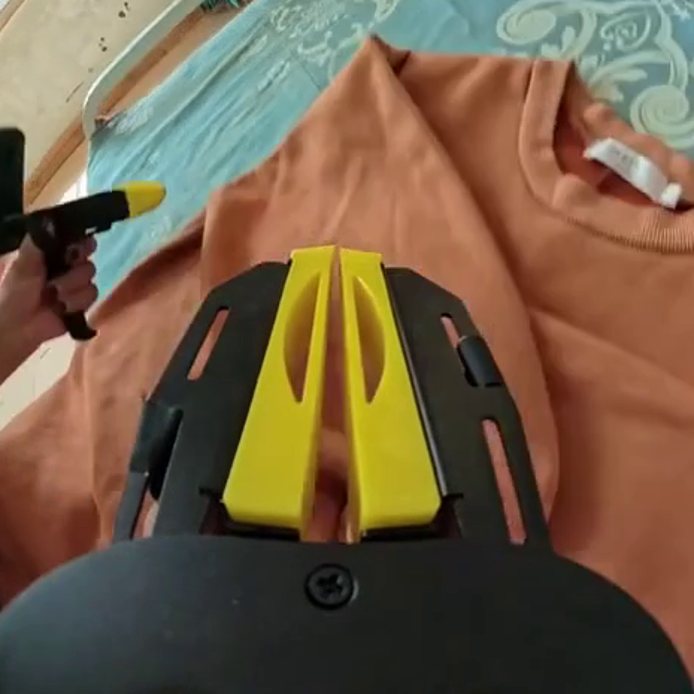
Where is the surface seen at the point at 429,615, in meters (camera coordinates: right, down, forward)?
(0.010, 0.035, 0.049)

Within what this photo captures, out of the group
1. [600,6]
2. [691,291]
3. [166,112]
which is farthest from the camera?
[166,112]

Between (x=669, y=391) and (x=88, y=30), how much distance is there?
331.5 centimetres

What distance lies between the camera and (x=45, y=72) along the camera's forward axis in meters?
2.04

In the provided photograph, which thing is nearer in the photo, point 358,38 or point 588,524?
point 588,524

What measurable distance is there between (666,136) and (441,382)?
33.1cm

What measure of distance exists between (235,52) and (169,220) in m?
0.34

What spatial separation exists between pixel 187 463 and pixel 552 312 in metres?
0.26

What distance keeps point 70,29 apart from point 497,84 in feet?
10.17

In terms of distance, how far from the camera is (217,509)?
0.07m

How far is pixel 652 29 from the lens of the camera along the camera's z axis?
10.20 inches

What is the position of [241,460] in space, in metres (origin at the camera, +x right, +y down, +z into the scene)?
(-0.018, 0.020, 0.070)

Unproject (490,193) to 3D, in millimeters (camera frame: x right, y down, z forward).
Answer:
(115, -118, 306)

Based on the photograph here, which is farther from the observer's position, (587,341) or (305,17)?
(305,17)

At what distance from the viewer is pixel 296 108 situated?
469 mm

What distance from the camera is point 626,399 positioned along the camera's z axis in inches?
8.95

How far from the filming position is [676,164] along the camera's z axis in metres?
0.23

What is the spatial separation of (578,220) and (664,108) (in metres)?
0.14

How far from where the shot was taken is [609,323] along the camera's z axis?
246mm

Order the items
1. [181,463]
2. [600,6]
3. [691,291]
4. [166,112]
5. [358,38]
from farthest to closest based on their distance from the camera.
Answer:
[166,112], [358,38], [600,6], [691,291], [181,463]

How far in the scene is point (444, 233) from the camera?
0.30 m

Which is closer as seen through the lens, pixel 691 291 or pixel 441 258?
pixel 691 291

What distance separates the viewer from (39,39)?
1824 mm
